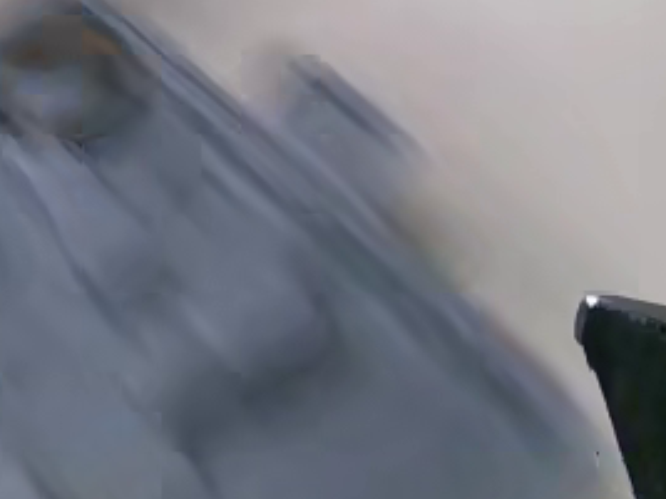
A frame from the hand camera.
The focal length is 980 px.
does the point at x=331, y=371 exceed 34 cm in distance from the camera No.
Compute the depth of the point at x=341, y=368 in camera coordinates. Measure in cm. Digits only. 22.9
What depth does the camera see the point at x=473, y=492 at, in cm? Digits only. 21.7
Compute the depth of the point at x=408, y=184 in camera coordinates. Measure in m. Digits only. 0.267
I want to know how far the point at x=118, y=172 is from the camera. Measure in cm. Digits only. 25.7
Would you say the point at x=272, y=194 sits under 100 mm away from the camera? No.
